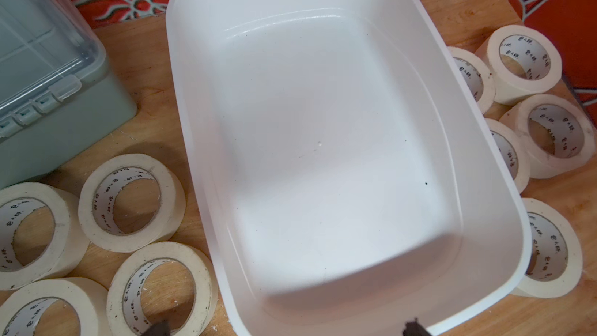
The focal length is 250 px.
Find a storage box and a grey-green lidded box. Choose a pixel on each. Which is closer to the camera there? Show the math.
Storage box: pixel (308, 142), depth ≈ 36.3 cm
Grey-green lidded box: pixel (4, 76), depth ≈ 20.3 cm
Compare the depths: 20.3 < 36.3
Closer: grey-green lidded box
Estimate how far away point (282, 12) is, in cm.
39.9
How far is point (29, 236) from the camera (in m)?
0.319
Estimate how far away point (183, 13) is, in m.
0.322
